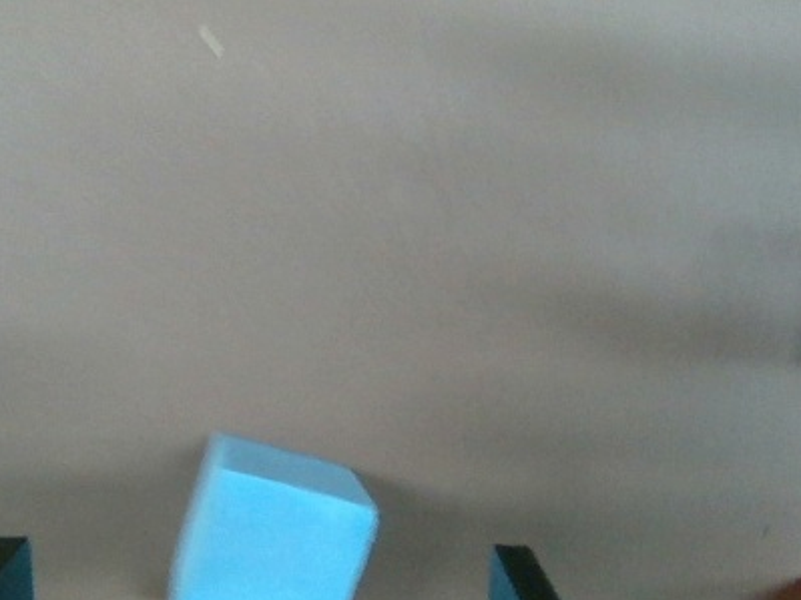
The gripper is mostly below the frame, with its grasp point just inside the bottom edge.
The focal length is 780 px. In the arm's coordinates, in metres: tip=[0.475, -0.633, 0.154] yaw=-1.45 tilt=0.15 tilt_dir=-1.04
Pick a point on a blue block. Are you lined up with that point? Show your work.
Blue block: at (280, 526)
Going straight down, the gripper lands at: (240, 476)
Error right in the picture ≈ 0.012 m
Error up in the picture ≈ -0.018 m
Picture right, in the arm's axes = (cos(yaw), sin(yaw)) = (cos(-1.45), sin(-1.45)) = (0.121, -0.993)
Picture up, in the arm's axes = (-sin(yaw), cos(yaw)) = (0.993, 0.121)
Move = error right · picture right + error up · picture up = 0.012 · (0.121, -0.993) + (-0.018) · (0.993, 0.121) = (-0.016, -0.014) m
Target = tip + move = (0.475, -0.633) + (-0.016, -0.014) = (0.459, -0.647) m
Length of the move = √((-0.016)² + (-0.014)²) = 0.021 m
Lined up (within 0.02 m)? 0.021 ≥ 0.02, so no
